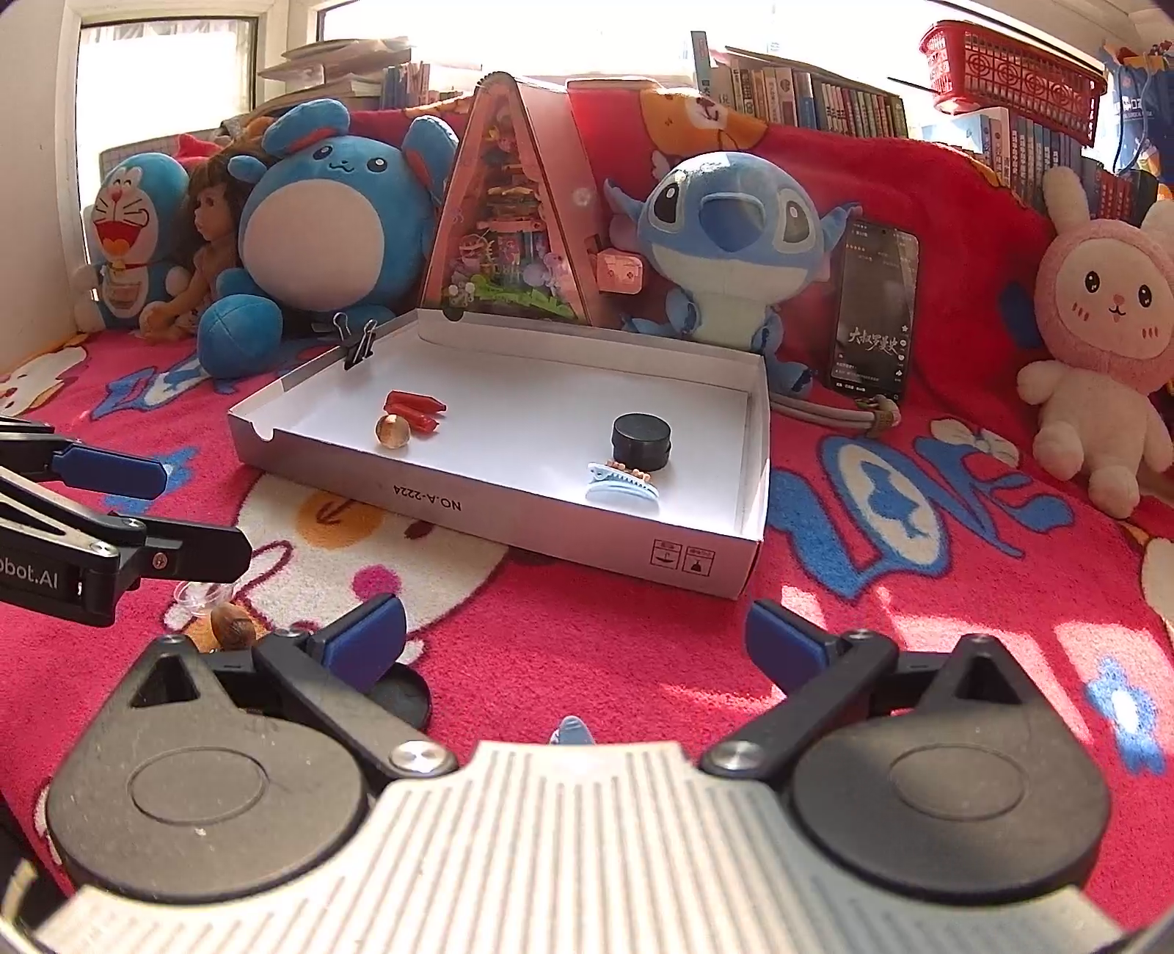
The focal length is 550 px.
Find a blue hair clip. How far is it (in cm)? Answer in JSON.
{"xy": [605, 478], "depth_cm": 28.7}
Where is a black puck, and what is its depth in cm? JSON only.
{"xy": [642, 445], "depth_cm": 30.2}
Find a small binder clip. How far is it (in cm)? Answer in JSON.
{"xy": [356, 343], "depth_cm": 37.9}
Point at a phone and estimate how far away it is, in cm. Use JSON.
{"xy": [878, 263], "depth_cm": 41.2}
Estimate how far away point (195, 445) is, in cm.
30.9
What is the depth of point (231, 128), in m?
0.580
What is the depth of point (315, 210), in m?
0.406
